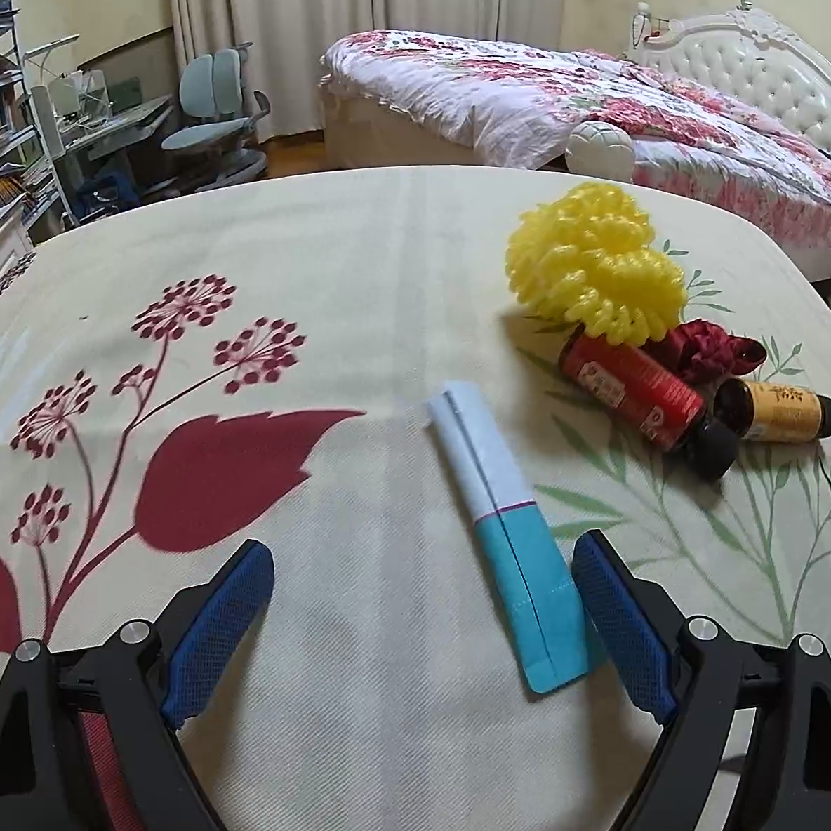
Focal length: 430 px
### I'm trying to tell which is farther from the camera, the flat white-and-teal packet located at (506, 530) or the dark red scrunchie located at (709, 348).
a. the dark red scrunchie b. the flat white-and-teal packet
a

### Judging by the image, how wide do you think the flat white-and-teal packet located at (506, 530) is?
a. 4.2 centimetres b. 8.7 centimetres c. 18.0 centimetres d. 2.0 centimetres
d

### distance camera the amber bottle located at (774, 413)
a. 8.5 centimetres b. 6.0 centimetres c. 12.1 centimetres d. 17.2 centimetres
c

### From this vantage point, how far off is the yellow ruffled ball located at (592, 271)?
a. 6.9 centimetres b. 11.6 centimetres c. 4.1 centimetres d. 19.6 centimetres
b

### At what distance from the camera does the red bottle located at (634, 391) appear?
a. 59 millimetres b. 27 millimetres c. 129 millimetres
c

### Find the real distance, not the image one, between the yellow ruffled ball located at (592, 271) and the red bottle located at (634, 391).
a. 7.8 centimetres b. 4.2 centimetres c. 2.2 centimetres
b

